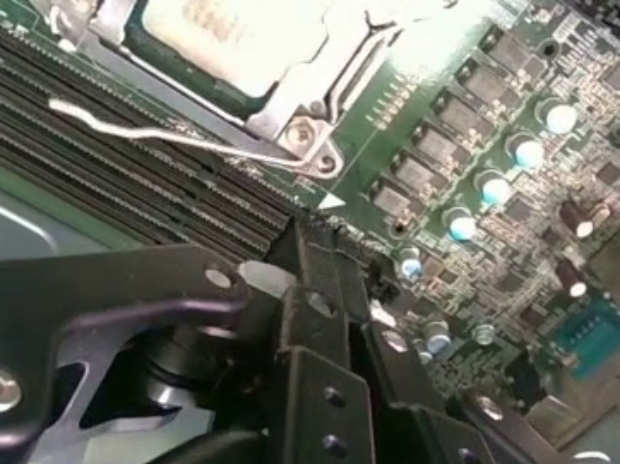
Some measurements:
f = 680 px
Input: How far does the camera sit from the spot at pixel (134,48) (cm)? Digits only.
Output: 18.8
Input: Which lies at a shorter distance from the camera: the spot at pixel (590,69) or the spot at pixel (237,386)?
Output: spot at pixel (237,386)
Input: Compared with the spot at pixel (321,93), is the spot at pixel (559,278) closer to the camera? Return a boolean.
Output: False
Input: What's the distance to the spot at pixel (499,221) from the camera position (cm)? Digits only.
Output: 21.8
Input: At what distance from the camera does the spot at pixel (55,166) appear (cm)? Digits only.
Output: 20.5
